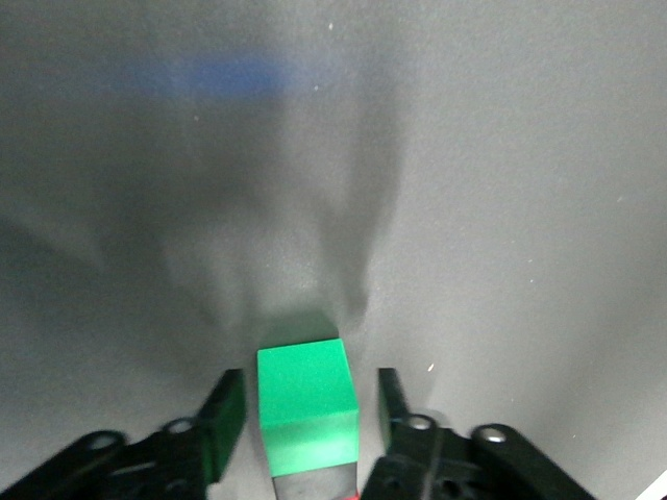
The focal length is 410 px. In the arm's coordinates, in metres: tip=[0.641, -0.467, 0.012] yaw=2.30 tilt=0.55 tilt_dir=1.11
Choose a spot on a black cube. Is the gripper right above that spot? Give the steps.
Black cube: pixel (313, 485)
Where the gripper would land: (311, 407)
Error right in the image ≈ -0.005 m
Error up in the image ≈ -0.017 m
Image right, in the arm's axes = (cos(yaw), sin(yaw)) = (cos(2.30), sin(2.30)) = (-0.666, 0.746)
Image up, in the arm's axes = (-sin(yaw), cos(yaw)) = (-0.746, -0.666)
Move = error right · image right + error up · image up = -0.005 · (-0.666, 0.746) + (-0.017) · (-0.746, -0.666) = (0.016, 0.008) m
New position = tip + move = (0.641, -0.467) + (0.016, 0.008) = (0.657, -0.459) m
Length of the move = √(0.016² + 0.008²) = 0.018 m
Lined up (within 0.02 m)? 0.018 < 0.02, so yes
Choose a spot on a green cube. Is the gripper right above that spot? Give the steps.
Green cube: pixel (303, 401)
Where the gripper would land: (311, 407)
Error right in the image ≈ -0.004 m
Error up in the image ≈ 0.024 m
Image right, in the arm's axes = (cos(yaw), sin(yaw)) = (cos(2.30), sin(2.30)) = (-0.666, 0.746)
Image up, in the arm's axes = (-sin(yaw), cos(yaw)) = (-0.746, -0.666)
Move = error right · image right + error up · image up = -0.004 · (-0.666, 0.746) + 0.024 · (-0.746, -0.666) = (-0.015, -0.019) m
New position = tip + move = (0.641, -0.467) + (-0.015, -0.019) = (0.626, -0.486) m
Length of the move = √((-0.015)² + (-0.019)²) = 0.024 m
Lined up (within 0.02 m)? 0.024 ≥ 0.02, so no
